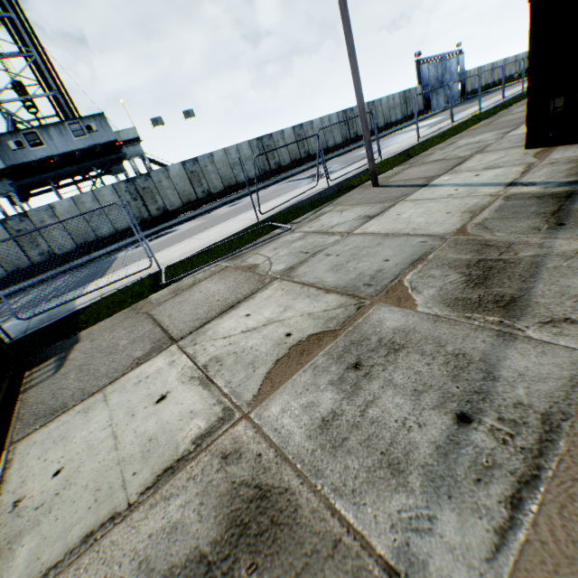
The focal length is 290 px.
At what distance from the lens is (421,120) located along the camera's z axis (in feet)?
107

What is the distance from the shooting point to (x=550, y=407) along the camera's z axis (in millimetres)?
1859

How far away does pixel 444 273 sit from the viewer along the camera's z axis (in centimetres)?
362

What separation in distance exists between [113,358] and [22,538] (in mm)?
2476

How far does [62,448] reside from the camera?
3000mm

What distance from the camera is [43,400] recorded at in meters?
3.99

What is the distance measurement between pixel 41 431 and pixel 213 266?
4443 mm

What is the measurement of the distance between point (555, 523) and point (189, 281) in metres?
6.53

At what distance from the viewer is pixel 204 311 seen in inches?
194

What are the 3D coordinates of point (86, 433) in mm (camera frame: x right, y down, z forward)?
(-2164, 1547, 3084)

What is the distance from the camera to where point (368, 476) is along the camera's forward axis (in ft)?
6.05

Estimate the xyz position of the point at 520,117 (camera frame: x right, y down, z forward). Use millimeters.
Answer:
(9650, -7129, 12039)

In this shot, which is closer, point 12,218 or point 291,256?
point 291,256

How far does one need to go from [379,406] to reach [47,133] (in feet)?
86.1

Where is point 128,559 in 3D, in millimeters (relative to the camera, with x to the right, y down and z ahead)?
(-1032, 1742, 1861)

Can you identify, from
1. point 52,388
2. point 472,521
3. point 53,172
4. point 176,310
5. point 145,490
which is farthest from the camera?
point 53,172

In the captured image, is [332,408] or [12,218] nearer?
[332,408]

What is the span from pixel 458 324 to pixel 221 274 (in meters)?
4.83

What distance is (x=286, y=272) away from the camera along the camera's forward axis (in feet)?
17.4

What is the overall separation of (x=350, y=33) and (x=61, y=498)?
1046cm

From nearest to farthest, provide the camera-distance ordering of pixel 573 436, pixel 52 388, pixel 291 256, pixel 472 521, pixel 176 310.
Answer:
1. pixel 472 521
2. pixel 573 436
3. pixel 52 388
4. pixel 176 310
5. pixel 291 256

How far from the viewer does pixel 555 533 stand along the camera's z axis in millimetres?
1368

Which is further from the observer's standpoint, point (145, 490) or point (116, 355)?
point (116, 355)
